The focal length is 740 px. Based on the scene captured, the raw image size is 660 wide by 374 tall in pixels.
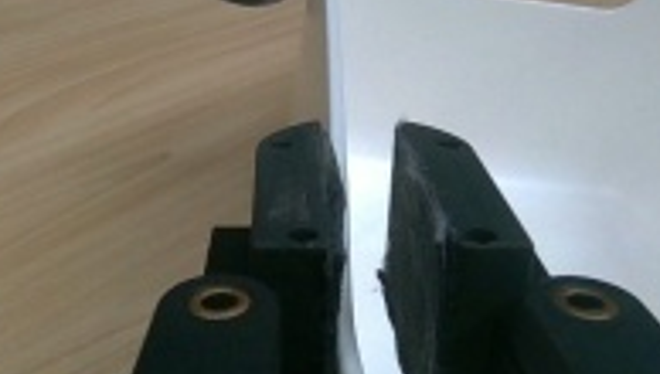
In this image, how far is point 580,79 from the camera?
30.1 cm

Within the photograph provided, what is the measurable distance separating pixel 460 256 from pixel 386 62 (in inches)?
8.73

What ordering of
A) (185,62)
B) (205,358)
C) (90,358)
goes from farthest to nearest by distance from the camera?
(185,62)
(90,358)
(205,358)

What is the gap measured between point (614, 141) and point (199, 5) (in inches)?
9.65

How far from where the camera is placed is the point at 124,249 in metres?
0.28

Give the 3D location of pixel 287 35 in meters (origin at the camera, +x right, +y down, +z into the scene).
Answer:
(-0.025, -0.086, 0.418)

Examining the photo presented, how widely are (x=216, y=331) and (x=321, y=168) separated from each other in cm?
3.3

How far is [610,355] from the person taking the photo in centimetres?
6.6

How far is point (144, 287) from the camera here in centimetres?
26.4

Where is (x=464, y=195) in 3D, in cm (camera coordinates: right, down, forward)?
(1.5, 0.1, 8.5)

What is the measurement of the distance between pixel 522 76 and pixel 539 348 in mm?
244

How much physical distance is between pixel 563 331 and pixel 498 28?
23.7cm

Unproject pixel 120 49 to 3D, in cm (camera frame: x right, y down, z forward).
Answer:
(-11.0, -7.3, 38.1)

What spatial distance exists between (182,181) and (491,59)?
0.14 meters

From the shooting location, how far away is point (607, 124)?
1.013 ft

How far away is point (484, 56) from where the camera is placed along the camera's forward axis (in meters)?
0.29

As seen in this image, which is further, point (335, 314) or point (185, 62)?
point (185, 62)

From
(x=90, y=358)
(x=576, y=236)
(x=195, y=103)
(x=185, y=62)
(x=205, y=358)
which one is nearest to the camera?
(x=205, y=358)

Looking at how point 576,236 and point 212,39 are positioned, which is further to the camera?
point 212,39

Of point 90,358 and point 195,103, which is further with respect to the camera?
point 195,103

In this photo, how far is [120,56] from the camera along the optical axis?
0.38 metres

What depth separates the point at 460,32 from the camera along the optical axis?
0.29 m

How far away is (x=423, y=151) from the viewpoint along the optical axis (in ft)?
0.32
